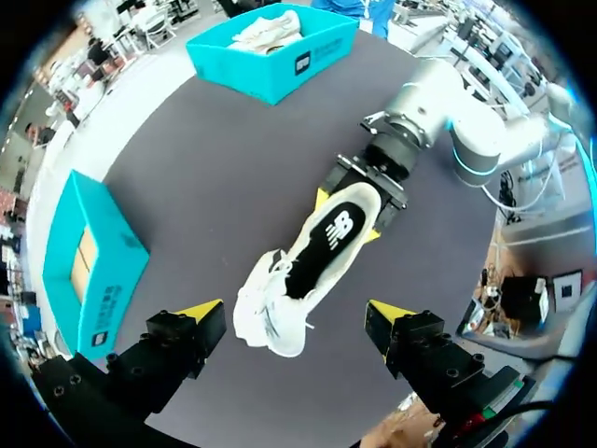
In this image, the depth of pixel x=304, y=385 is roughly 0.286 meters.
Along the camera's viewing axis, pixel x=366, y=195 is 0.244 meters out.
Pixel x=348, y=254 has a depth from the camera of 0.252 meters.
